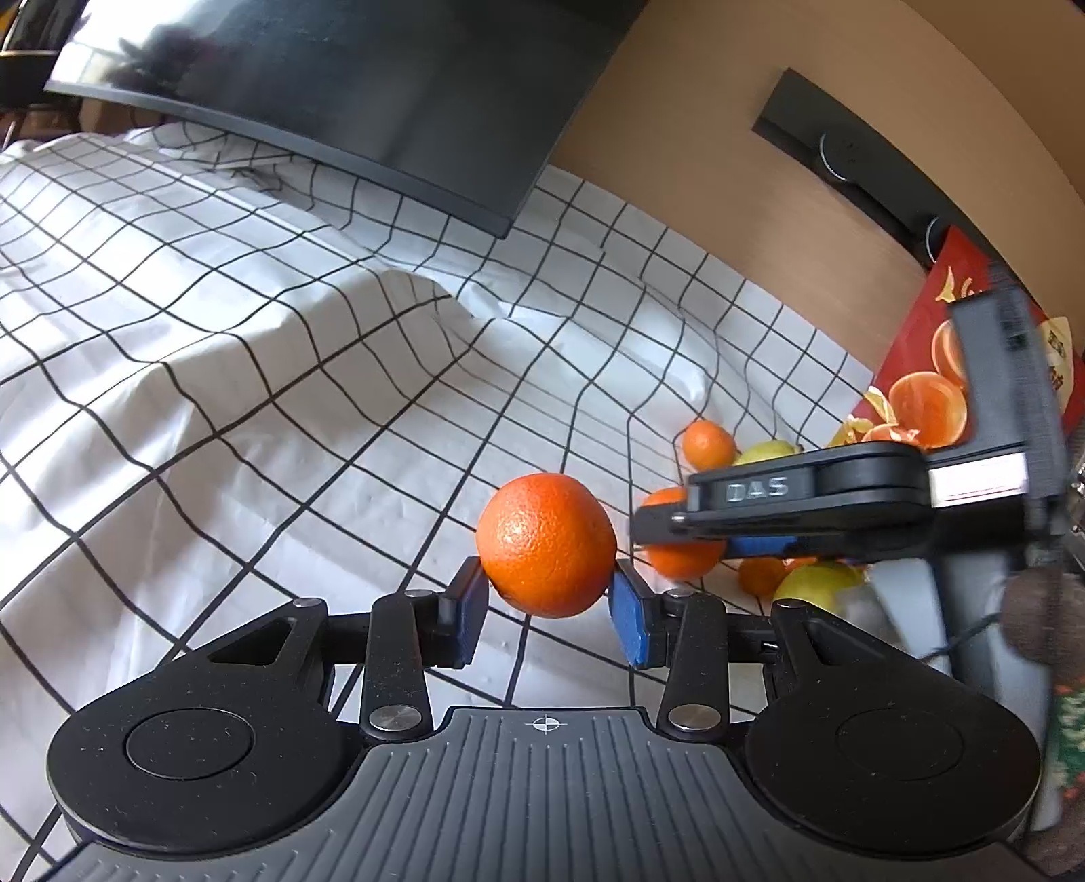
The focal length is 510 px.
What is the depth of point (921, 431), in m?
0.397
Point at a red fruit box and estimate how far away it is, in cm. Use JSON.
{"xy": [943, 353], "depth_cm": 37.5}
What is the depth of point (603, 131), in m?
0.426
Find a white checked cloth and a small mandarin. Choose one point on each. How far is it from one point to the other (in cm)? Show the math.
White checked cloth: at (204, 380), depth ≈ 17.1 cm
Small mandarin: at (707, 445), depth ≈ 39.7 cm
Gap across the image ≈ 27.1 cm
Depth gap = 39.7 - 17.1 = 22.6 cm
Total distance = √(gap across the image² + depth gap²) = √(27.1² + 22.6²) = 35.3 cm
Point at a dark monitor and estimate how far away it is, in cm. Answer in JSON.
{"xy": [326, 102], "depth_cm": 31.3}
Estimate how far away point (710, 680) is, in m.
0.069
